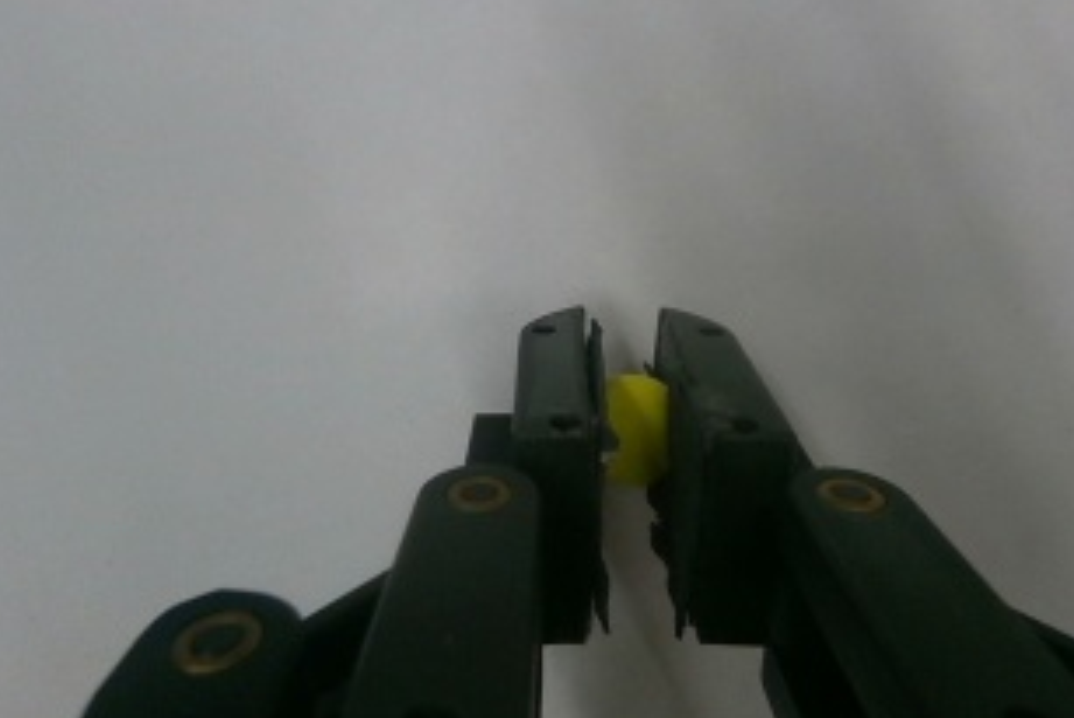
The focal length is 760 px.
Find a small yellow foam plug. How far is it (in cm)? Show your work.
Pixel: (634, 394)
Endpoints: (636, 376), (636, 485)
Apparent size = 485 − 376 = 109 px
Real size ≈ 1.3 cm
Depth = focal length × real size ÷ apparent size = 760 × 1.3 ÷ 109 = 9.1 cm
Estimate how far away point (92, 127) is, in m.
0.129
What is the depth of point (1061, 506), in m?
0.112
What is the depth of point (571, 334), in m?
0.100
